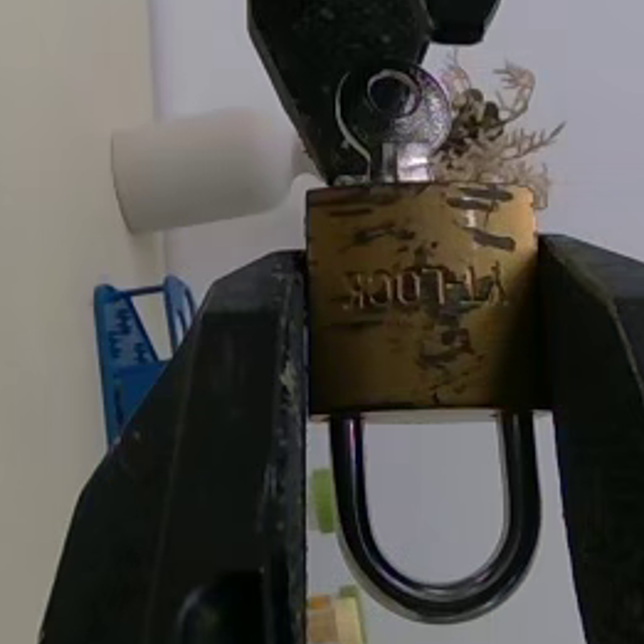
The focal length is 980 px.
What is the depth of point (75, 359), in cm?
45.4
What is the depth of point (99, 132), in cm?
58.2
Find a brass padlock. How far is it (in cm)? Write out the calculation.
Location: (420, 267)
Opposite edges: (418, 184), (426, 408)
Size in pixels = √((426 - 418)² + (408 - 184)²) = 224 px
Actual size ≈ 2.2 cm
Depth = focal length × actual size / size in pixels = 980 × 2.2 / 224 = 9.6 cm
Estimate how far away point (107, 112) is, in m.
0.604
